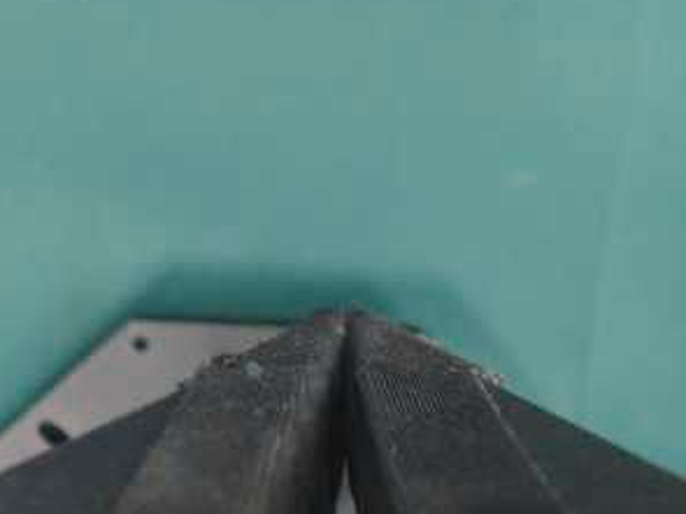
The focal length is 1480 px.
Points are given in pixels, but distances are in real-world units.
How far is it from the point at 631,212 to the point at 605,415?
0.218 ft

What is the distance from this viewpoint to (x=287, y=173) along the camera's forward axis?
1.445 feet

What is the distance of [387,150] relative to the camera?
17.28 inches

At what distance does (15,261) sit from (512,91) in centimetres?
15.7

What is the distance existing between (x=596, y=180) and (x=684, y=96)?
0.115 feet

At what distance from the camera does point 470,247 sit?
0.45 metres

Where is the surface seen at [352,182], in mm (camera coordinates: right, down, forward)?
(3, -22, 442)

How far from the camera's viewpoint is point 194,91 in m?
0.43

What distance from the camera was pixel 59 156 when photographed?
0.44 metres

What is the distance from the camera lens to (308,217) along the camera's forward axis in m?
0.45

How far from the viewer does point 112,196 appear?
1.448ft

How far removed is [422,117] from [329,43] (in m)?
0.04

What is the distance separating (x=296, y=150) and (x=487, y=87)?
59 millimetres

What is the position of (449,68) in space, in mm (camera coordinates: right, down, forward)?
(31, -55, 432)

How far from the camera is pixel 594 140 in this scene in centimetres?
43.9

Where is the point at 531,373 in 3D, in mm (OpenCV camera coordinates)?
(59, 36, 462)

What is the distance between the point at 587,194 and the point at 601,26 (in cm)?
5.0

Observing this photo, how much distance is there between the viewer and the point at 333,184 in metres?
0.44
